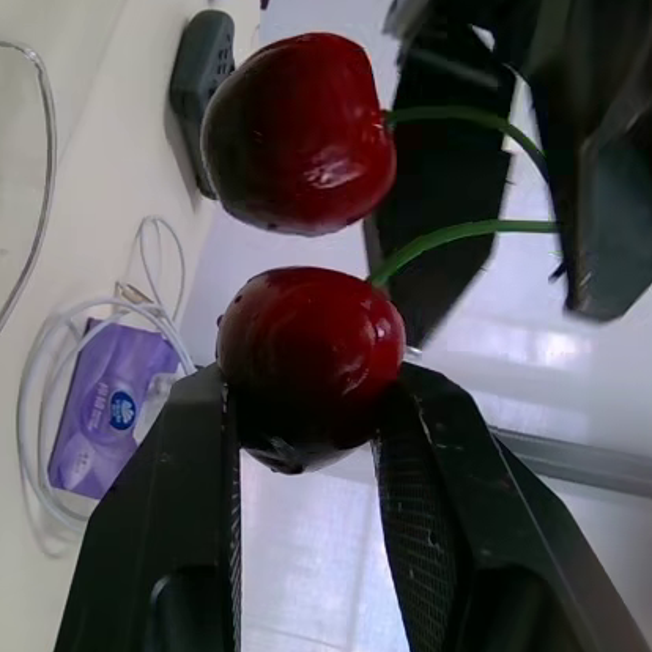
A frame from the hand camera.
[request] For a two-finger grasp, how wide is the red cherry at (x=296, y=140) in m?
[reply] 0.027 m
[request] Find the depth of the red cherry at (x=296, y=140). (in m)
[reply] 0.085 m
